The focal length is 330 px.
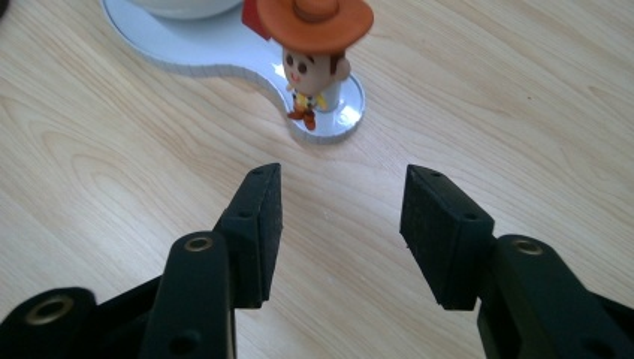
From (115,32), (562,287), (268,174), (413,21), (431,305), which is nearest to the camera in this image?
(562,287)

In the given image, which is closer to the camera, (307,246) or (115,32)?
(307,246)

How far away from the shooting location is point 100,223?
220 mm

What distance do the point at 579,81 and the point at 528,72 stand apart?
0.042 m

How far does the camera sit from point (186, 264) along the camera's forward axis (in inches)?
2.52

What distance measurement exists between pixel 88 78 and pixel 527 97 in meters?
0.341

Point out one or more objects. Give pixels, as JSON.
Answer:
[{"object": "figurine", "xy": [314, 60]}]

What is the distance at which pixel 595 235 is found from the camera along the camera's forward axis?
0.230m

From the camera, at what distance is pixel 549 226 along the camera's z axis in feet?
0.757

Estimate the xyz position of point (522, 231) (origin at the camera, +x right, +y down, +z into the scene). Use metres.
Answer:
(0.147, 0.036, 0.229)

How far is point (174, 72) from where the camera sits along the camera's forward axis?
247 millimetres

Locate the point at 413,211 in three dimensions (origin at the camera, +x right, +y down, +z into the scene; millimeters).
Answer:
(30, 9, 98)

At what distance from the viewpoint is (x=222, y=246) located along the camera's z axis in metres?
0.070

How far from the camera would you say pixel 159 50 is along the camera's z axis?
0.784 feet

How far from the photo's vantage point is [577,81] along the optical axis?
0.852 feet

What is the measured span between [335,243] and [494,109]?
0.529 ft

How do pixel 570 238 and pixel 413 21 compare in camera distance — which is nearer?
pixel 570 238

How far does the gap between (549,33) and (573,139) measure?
9.5cm
